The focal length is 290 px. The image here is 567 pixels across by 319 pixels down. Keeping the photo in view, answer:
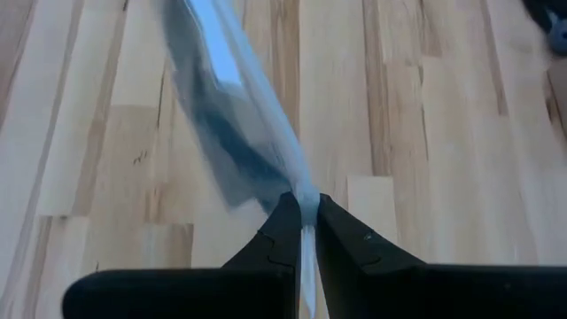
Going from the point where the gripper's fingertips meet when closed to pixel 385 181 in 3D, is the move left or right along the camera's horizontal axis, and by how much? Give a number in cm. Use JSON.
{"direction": "right", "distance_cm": 8.8}

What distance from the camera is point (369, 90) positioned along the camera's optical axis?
0.292 meters

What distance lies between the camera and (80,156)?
0.255 meters

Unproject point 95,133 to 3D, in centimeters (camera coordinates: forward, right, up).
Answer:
(26.1, -16.9, 2.4)

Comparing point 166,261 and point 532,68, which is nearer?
point 166,261

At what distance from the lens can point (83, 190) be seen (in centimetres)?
24.8

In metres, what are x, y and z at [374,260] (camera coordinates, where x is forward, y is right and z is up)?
(0.061, 0.020, -0.022)

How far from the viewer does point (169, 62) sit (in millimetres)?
283

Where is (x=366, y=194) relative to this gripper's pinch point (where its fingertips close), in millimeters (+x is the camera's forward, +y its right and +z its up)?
(157, 69, -14)

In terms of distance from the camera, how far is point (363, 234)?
7.3 cm

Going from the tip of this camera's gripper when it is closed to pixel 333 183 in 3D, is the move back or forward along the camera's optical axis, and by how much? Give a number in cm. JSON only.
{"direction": "forward", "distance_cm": 15.7}

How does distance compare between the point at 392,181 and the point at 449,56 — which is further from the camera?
the point at 449,56

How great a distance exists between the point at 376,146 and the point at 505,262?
15.7 cm

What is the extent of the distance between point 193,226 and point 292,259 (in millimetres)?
205

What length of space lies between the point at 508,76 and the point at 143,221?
1.306 feet

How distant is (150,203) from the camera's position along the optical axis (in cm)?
25.0

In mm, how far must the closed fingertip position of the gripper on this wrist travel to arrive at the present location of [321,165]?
163

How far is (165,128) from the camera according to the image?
0.267 m

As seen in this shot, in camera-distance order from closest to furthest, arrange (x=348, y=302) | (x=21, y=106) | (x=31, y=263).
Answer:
(x=348, y=302) → (x=31, y=263) → (x=21, y=106)

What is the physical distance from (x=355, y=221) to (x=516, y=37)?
377mm

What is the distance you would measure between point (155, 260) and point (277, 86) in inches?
7.59

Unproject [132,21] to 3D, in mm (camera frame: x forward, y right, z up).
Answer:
(290, -151, 140)

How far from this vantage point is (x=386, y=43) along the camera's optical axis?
12.10 inches

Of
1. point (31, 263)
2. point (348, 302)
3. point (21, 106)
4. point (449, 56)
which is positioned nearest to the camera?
point (348, 302)

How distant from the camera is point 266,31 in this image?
0.984 ft

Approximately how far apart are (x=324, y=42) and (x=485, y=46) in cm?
18.3

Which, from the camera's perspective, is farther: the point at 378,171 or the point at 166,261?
the point at 378,171
